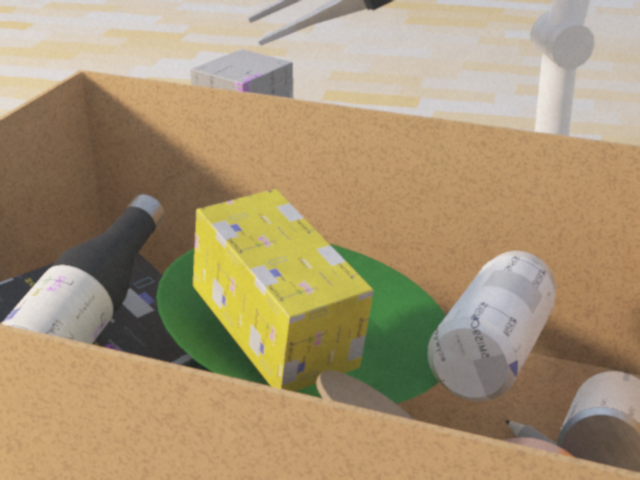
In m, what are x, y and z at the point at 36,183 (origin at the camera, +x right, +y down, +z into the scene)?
(-0.262, -0.052, 0.971)

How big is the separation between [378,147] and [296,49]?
837mm

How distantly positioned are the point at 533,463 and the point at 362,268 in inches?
15.05

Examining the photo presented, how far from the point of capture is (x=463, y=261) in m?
0.950

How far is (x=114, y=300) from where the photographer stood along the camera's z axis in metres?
0.797

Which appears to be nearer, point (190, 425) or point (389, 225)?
point (190, 425)

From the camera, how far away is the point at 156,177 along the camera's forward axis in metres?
1.035

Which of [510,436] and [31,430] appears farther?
[510,436]

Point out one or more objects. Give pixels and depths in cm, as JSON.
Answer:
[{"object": "box", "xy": [280, 289], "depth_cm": 68.3}]

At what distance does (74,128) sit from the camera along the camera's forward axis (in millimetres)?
1014

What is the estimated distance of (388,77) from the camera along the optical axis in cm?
160.8

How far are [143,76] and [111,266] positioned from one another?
87.7cm

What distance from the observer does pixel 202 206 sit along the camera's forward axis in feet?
3.381

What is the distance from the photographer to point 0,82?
5.278 feet

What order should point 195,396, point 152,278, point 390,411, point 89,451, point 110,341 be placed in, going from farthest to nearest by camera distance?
point 152,278 → point 110,341 → point 390,411 → point 89,451 → point 195,396

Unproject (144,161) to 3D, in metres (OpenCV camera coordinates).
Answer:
(-0.172, -0.077, 1.031)

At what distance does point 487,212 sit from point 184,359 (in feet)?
0.952

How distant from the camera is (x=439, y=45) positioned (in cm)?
173.6
